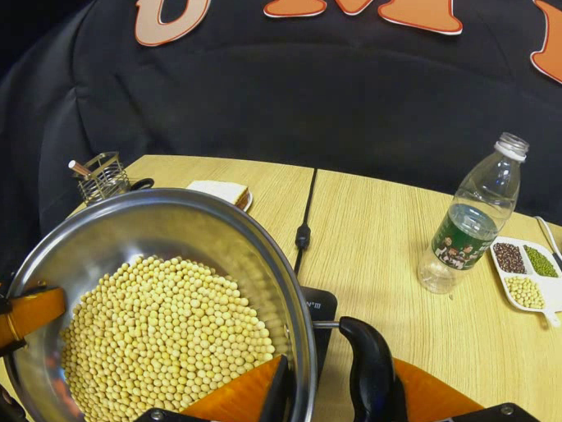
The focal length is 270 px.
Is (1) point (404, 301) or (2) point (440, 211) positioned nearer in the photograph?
(1) point (404, 301)

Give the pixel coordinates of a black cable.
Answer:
[303, 228]

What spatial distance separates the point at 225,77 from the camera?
1.512 ft

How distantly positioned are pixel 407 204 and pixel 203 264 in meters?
0.361

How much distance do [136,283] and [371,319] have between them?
243 mm

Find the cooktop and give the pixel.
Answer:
[318, 306]

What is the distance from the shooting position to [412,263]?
30.9 cm

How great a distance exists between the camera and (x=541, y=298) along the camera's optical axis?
212 millimetres

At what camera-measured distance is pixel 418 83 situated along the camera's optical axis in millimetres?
377

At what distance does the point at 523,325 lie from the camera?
0.647 ft

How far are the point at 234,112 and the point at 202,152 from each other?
14.9cm

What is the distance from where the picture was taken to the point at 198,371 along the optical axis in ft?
0.505

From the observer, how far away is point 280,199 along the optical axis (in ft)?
1.377

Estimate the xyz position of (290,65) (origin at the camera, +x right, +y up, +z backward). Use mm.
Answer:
(2, 309, -418)

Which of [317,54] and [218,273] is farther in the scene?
[317,54]

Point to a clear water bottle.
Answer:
(472, 218)

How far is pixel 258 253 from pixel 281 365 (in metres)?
0.078

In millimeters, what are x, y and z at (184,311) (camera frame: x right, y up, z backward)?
(-85, -91, -195)

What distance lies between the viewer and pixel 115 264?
0.722ft

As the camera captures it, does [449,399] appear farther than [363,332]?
No

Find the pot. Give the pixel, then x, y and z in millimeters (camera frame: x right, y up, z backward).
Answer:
(161, 224), at (-104, -10, -210)
